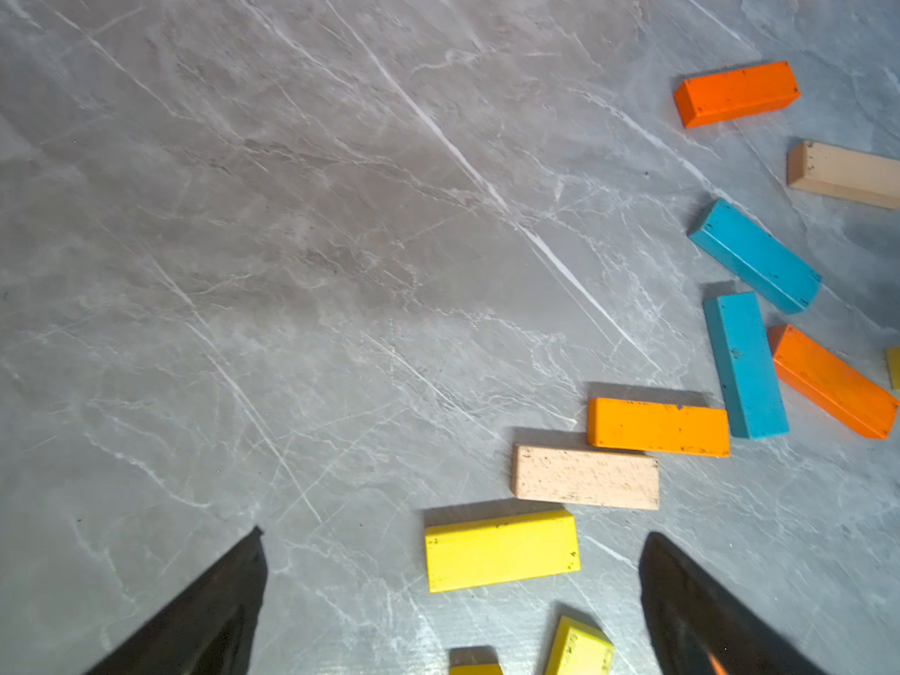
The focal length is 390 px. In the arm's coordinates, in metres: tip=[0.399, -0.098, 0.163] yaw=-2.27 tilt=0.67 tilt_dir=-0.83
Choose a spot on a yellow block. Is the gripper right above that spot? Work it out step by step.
Yellow block: at (520, 547)
Going straight down, the gripper lands at: (433, 473)
Offset right in the picture ≈ 0.049 m
Offset up in the picture ≈ -0.037 m
Picture right, in the arm's axes = (cos(yaw), sin(yaw)) = (cos(-2.27), sin(-2.27)) = (-0.644, -0.765)
Picture up, in the arm's axes = (-sin(yaw), cos(yaw)) = (0.765, -0.644)
Move = offset right × picture right + offset up × picture up = 0.049 × (-0.644, -0.765) + (-0.037) × (0.765, -0.644) = (-0.060, -0.014) m
Target = tip + move = (0.399, -0.098) + (-0.060, -0.014) = (0.339, -0.112) m
Length of the move = √((-0.060)² + (-0.014)²) = 0.062 m
Lined up (within 0.02 m)? 0.062 ≥ 0.02, so no
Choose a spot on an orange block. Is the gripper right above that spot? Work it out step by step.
Orange block: at (836, 387)
Going straight down, the gripper lands at: (433, 473)
Offset right in the picture ≈ 0.266 m
Offset up in the picture ≈ 0.049 m
Picture right, in the arm's axes = (cos(yaw), sin(yaw)) = (cos(-2.27), sin(-2.27)) = (-0.644, -0.765)
Picture up, in the arm's axes = (-sin(yaw), cos(yaw)) = (0.765, -0.644)
Move = offset right × picture right + offset up × picture up = 0.266 × (-0.644, -0.765) + 0.049 × (0.765, -0.644) = (-0.134, -0.235) m
Target = tip + move = (0.399, -0.098) + (-0.134, -0.235) = (0.265, -0.333) m
Length of the move = √((-0.134)² + (-0.235)²) = 0.271 m
Lined up (within 0.02 m)? 0.271 ≥ 0.02, so no
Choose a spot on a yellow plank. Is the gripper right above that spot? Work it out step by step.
Yellow plank: at (580, 659)
Going straight down, the gripper lands at: (433, 473)
Offset right in the picture ≈ 0.082 m
Offset up in the picture ≈ -0.093 m
Picture right, in the arm's axes = (cos(yaw), sin(yaw)) = (cos(-2.27), sin(-2.27)) = (-0.644, -0.765)
Picture up, in the arm's axes = (-sin(yaw), cos(yaw)) = (0.765, -0.644)
Move = offset right × picture right + offset up × picture up = 0.082 × (-0.644, -0.765) + (-0.093) × (0.765, -0.644) = (-0.124, -0.003) m
Target = tip + move = (0.399, -0.098) + (-0.124, -0.003) = (0.275, -0.101) m
Length of the move = √((-0.124)² + (-0.003)²) = 0.124 m
Lined up (within 0.02 m)? 0.124 ≥ 0.02, so no
